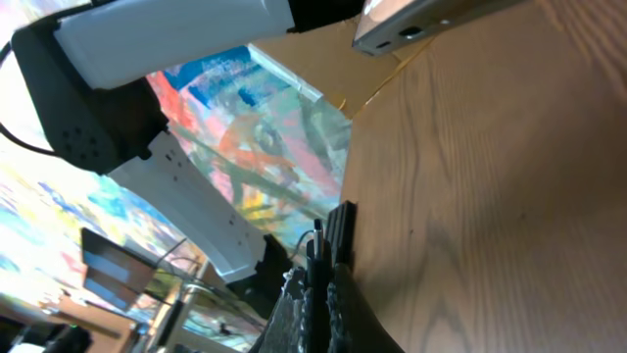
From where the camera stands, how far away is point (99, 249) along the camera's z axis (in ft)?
5.242

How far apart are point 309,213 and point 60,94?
107.3 cm

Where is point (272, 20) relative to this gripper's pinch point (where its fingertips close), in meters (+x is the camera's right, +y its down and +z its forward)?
(-0.024, -0.135, 0.111)

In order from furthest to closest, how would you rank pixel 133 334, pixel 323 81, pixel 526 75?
pixel 133 334 → pixel 323 81 → pixel 526 75

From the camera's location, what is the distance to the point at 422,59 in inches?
27.61

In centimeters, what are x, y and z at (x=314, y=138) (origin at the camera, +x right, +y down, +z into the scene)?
(1.4, -11.5, 100.8)

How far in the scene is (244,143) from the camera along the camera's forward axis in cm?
108.2

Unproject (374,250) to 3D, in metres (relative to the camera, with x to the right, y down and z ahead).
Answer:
(0.096, 0.113, 0.478)

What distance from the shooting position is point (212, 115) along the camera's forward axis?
3.341ft

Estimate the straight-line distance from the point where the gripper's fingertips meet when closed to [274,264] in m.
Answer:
0.337

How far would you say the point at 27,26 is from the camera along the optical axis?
0.226 metres

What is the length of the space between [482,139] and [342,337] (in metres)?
0.416

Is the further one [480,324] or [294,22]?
[480,324]

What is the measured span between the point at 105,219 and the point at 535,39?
6.152 feet

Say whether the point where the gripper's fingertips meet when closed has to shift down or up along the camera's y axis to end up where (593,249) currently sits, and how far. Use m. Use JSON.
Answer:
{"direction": "down", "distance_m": 0.022}

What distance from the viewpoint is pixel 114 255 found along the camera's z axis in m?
1.613

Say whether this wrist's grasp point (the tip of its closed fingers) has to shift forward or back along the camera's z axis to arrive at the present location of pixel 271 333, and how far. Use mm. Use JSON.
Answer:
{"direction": "back", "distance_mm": 34}

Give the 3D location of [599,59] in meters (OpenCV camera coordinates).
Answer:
(0.299, -0.120, 0.327)

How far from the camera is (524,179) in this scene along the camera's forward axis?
1.067 feet

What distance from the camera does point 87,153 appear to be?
0.285 m

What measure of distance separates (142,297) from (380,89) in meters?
2.018

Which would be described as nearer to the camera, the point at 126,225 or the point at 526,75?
the point at 526,75

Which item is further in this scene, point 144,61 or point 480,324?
point 480,324

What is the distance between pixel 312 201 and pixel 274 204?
163 mm

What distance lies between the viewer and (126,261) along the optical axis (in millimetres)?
1630

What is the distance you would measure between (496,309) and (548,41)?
0.344m

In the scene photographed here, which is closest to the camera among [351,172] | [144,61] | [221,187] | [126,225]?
[144,61]
